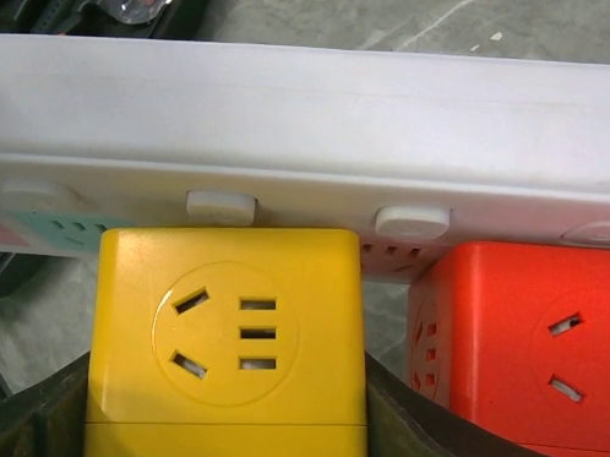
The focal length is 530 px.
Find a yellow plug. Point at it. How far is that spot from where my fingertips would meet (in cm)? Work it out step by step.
Where the fingertips would meet: pixel (232, 356), depth ≈ 14.9 cm
Yellow plug: pixel (227, 322), depth ≈ 11.2 cm
Ahead = object depth − fingertip depth = 11.2 − 14.9 = -3.7 cm
Right of the fingertips ≈ 0.0 cm
Down from the fingertips ≈ -1.2 cm
Distance = √(ahead² + right² + down²) = √((-3.7)² + 0.0² + (-1.2)²) = 3.9 cm
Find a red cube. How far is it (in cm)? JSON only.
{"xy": [582, 353], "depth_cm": 11.1}
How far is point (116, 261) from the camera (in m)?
0.116
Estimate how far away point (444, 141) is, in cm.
10.2
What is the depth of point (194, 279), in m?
0.114
